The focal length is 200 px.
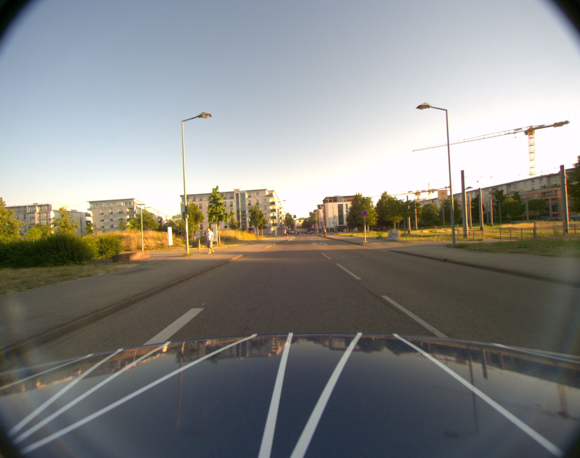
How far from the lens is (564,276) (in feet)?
19.1

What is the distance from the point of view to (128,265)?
10100mm

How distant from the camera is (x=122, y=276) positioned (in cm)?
773

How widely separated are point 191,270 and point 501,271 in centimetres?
1123

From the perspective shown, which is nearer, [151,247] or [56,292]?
[56,292]

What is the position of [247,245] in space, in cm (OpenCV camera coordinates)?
(-471, 152, 2187)

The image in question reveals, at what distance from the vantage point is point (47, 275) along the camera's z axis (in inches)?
299

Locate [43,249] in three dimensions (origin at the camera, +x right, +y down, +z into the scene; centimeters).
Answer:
(-1230, 88, 1011)

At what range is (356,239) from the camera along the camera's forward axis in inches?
1011

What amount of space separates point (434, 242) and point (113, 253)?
77.8ft

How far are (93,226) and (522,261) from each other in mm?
112648

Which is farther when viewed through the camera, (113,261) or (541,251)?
(113,261)

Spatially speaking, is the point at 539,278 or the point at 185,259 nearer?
the point at 539,278

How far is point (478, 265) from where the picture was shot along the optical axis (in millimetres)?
7830

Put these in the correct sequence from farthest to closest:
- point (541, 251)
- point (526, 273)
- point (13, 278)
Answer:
1. point (541, 251)
2. point (13, 278)
3. point (526, 273)

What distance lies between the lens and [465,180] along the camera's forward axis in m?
18.4

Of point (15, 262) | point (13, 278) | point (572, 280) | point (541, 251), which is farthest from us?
point (15, 262)

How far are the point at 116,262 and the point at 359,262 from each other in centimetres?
1227

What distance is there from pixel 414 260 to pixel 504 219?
327 ft

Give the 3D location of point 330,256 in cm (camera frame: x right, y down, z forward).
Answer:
(237, 153, 1226)

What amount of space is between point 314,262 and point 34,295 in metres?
9.42

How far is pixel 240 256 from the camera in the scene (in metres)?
13.1

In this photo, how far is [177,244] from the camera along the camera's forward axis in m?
22.4
